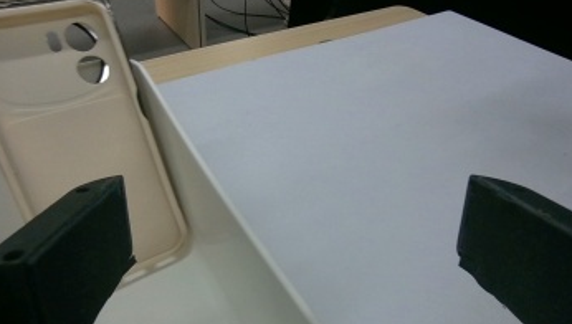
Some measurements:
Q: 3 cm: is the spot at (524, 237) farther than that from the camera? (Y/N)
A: Y.
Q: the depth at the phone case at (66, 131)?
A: Somewhere near 21.3 cm.
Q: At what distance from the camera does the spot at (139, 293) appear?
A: It's 21.8 cm away.
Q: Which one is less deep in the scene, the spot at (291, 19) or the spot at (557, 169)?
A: It looks like the spot at (557, 169) is nearer.
